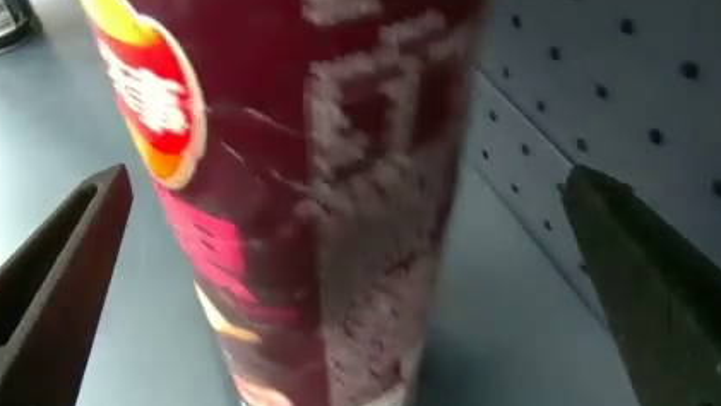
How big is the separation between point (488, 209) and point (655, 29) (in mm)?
117

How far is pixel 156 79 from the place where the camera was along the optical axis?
0.08 meters

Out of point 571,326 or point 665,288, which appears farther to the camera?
point 571,326

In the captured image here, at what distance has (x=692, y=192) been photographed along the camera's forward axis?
0.18 meters

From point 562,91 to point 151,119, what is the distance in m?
0.17

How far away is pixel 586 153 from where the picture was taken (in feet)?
0.71

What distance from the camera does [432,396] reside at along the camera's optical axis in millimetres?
218

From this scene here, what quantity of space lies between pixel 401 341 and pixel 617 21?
12.2 centimetres

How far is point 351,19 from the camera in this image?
3.00 inches

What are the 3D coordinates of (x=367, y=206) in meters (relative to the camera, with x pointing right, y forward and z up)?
(0.001, 0.104, -0.001)

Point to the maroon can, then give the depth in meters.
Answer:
(321, 185), 0.096 meters

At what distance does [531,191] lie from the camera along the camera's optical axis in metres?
0.25

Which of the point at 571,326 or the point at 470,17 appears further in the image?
the point at 571,326

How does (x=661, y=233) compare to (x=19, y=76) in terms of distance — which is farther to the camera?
(x=19, y=76)

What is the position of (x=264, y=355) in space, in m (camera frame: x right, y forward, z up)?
(-0.023, 0.137, -0.037)

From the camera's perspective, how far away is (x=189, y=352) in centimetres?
22.5

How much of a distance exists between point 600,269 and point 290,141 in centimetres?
6.5

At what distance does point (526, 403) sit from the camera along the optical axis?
0.22m
